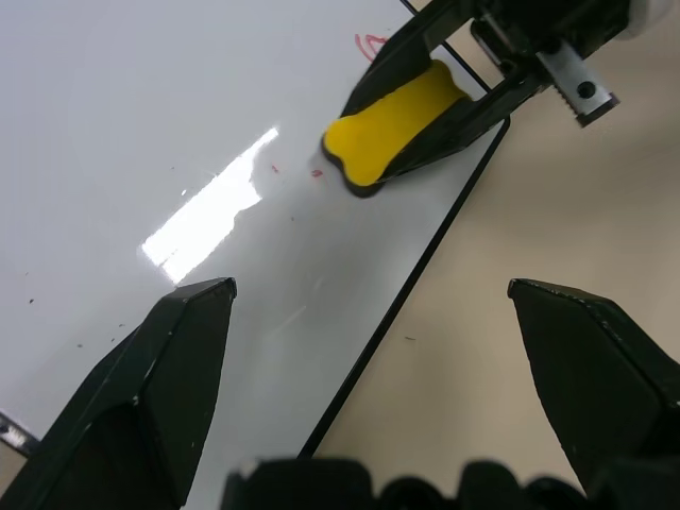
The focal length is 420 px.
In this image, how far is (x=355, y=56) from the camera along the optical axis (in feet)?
0.683

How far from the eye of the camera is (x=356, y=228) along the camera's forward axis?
0.179m

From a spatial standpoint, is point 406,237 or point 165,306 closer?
point 165,306

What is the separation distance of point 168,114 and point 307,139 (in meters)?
0.057

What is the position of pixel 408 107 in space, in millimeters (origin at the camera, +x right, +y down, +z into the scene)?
(29, -63, 175)

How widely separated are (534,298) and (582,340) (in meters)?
0.019

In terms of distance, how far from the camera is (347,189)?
18.3 cm

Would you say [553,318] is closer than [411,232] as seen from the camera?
Yes

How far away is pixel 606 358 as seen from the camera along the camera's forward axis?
0.069 metres

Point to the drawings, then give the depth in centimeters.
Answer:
(370, 45), 21.4 centimeters

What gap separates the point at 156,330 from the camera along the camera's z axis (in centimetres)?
6.9

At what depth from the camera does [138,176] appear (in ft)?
0.478

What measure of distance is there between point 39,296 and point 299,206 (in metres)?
0.093

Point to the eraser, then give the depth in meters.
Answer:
(392, 125), 0.172 meters

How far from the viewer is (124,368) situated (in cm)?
6.3

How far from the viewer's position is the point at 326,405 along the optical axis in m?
0.150

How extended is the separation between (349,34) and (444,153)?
0.094 m

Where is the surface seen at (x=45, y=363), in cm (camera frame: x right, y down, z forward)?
(-8.2, 3.0, 11.6)

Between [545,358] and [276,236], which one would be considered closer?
[545,358]
